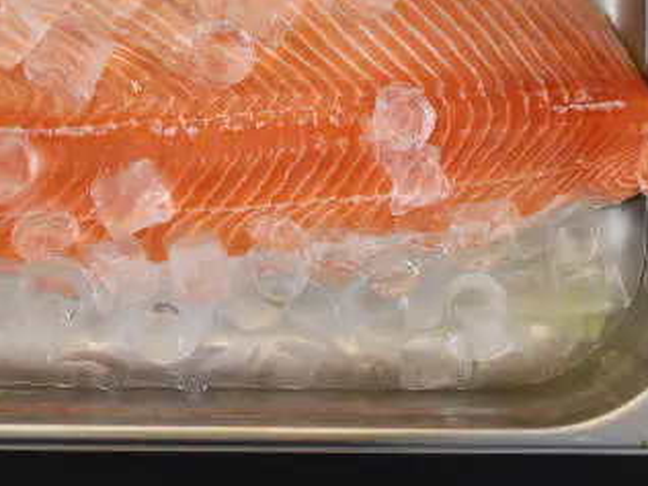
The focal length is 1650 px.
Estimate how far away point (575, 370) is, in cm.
77.4
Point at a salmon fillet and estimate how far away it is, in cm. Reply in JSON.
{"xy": [152, 85], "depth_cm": 72.6}
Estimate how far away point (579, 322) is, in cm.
78.0
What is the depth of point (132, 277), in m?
0.749
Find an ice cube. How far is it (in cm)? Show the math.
Position in the image: (68, 62)
Endpoints: (27, 76), (111, 48)
Apparent size = √((111 - 27)² + (76 - 48)²) = 89 px
True size ≈ 3.9 cm
Distance from the camera = focal length · true size / apparent size = 1650 · 3.9 / 89 = 72.3 cm
